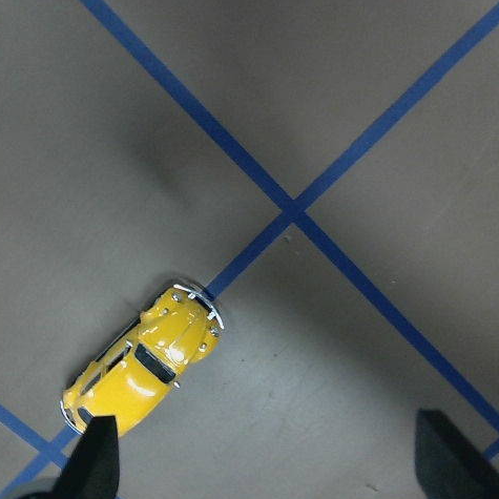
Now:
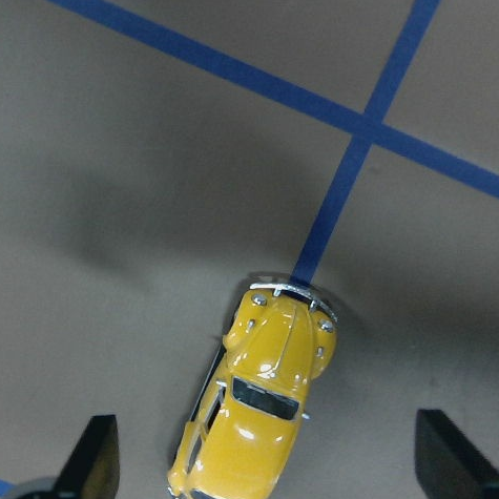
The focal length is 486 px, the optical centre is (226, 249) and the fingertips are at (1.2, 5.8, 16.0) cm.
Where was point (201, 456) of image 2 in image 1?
[95, 387]
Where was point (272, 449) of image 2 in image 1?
[145, 399]
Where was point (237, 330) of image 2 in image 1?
[154, 312]
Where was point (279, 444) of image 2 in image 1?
[151, 398]
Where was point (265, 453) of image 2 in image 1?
[139, 400]
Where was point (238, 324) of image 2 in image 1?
[156, 308]
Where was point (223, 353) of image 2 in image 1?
[137, 323]
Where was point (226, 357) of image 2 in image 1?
[138, 327]
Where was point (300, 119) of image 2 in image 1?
[253, 187]
